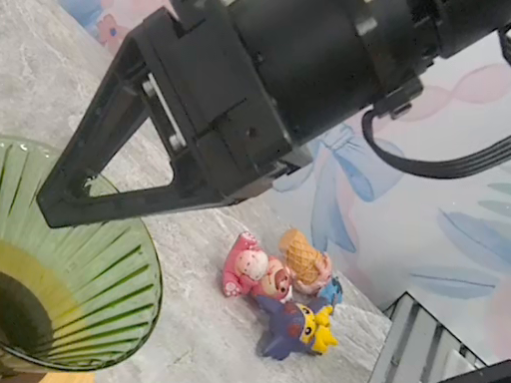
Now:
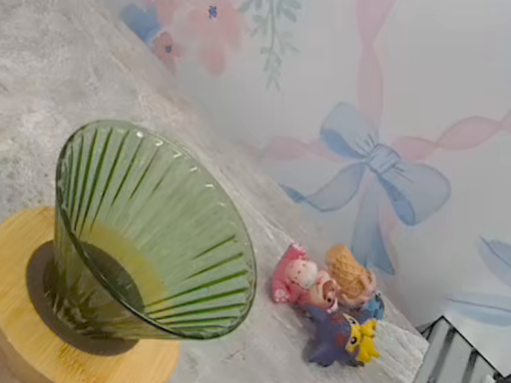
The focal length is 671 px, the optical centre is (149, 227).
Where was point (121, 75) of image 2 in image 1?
[58, 65]
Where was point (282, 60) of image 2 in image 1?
hidden
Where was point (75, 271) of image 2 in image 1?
out of view
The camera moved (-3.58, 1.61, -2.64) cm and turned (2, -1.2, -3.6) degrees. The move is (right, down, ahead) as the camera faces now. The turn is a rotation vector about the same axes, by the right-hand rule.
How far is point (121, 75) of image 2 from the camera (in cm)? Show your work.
Same point in image 1: (58, 65)
Lens distortion: small, but non-square pixels can throw off triangulation
Estimated depth ≈ 66.5 cm
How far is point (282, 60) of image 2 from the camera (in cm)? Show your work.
Same point in image 1: hidden, so can't triangulate
Estimated depth ≈ 72.4 cm
